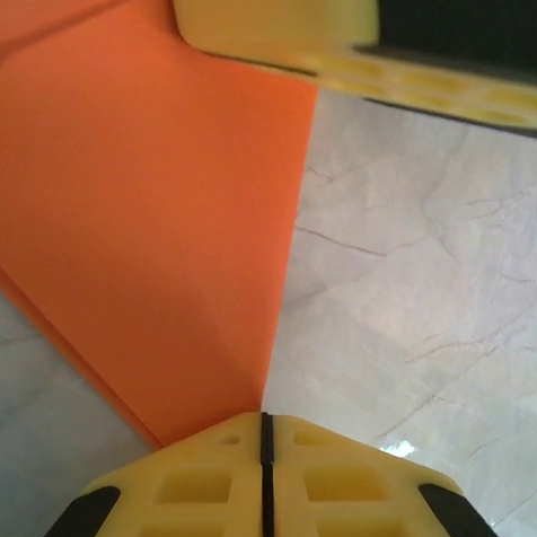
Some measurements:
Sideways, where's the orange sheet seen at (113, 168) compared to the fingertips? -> 1.0 inches left
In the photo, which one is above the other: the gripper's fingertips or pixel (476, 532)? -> the gripper's fingertips
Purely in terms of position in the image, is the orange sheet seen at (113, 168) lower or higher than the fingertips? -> higher
